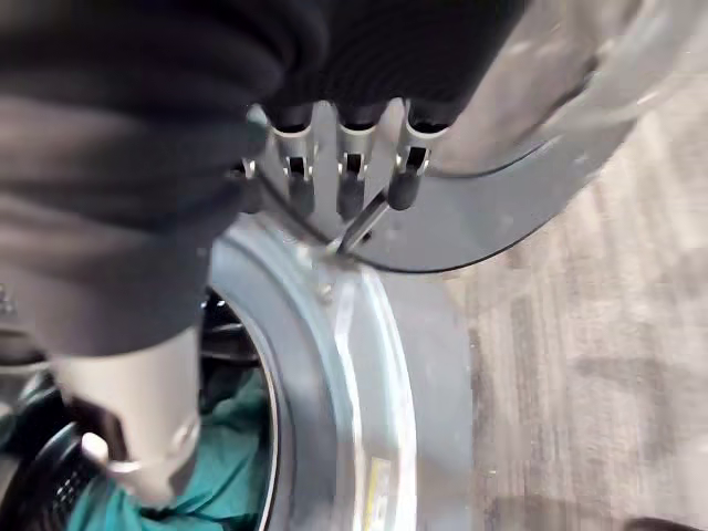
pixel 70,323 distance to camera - 6.6 cm.
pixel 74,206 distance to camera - 5.4 cm.
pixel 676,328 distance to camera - 46.4 cm.
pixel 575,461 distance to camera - 47.0 cm.
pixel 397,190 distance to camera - 17.1 cm.
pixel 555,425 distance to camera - 50.4 cm.
